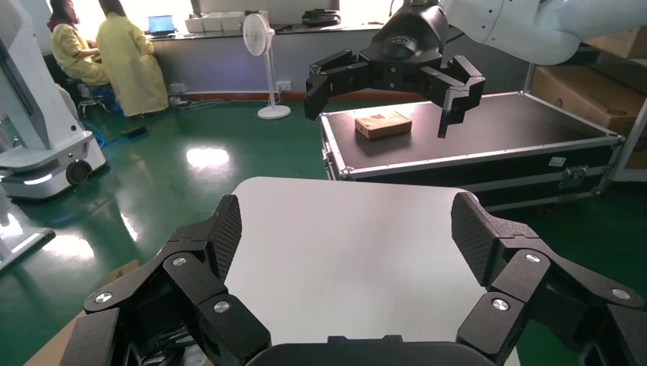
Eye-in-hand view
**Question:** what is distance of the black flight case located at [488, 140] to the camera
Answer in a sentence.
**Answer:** From the lens, the black flight case located at [488, 140] is about 157.7 cm away.

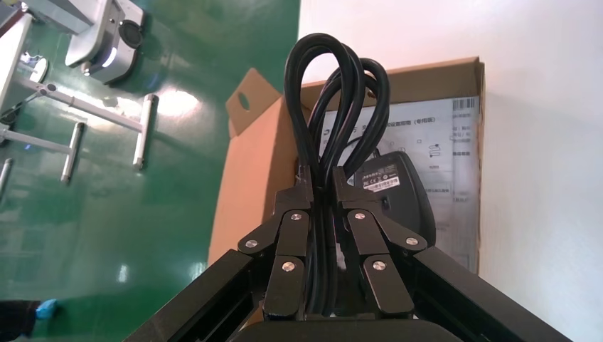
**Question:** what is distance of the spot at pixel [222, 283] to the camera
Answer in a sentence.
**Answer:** From the lens, the spot at pixel [222, 283] is about 9.2 cm away.

